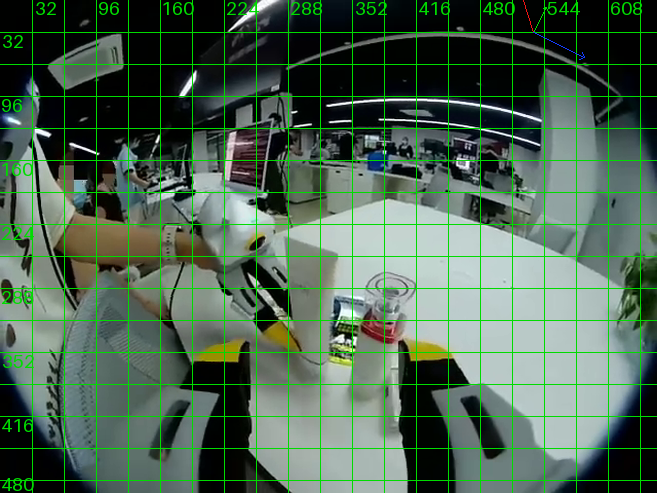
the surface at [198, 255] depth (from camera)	249 millimetres
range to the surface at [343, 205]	3105 millimetres
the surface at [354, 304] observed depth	390 millimetres
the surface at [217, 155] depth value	4615 millimetres
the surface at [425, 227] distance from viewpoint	786 millimetres
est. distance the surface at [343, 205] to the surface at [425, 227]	2380 millimetres
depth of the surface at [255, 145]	633 millimetres
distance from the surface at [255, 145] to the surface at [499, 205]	3233 millimetres
